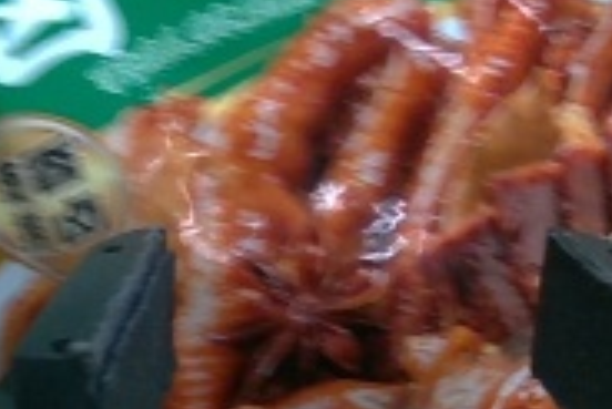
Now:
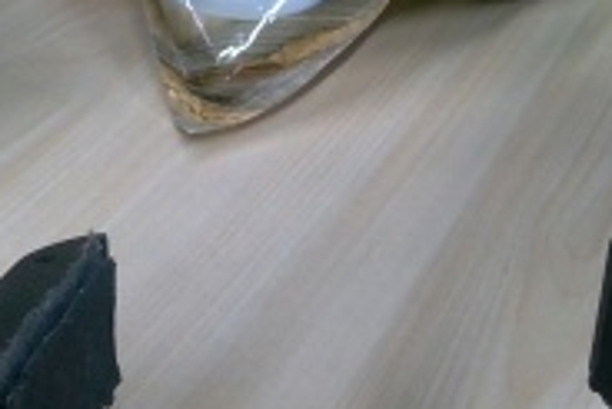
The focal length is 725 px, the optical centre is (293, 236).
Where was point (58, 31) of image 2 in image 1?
hidden
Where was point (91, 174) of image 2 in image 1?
hidden
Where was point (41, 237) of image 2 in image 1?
hidden
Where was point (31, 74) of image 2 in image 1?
hidden
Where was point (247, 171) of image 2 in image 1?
hidden
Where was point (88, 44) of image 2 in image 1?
hidden
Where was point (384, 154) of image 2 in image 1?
out of view
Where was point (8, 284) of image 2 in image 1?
on the gripper
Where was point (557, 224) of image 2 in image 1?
out of view
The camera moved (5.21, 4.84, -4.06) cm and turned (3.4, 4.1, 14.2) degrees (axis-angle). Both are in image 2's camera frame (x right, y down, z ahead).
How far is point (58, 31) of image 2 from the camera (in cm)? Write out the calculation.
Match in image 1: hidden, so can't triangulate
Depth by eye ≈ 25.2 cm
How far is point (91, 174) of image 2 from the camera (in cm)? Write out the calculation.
Match in image 1: hidden, so can't triangulate
Depth by eye ≈ 21.3 cm
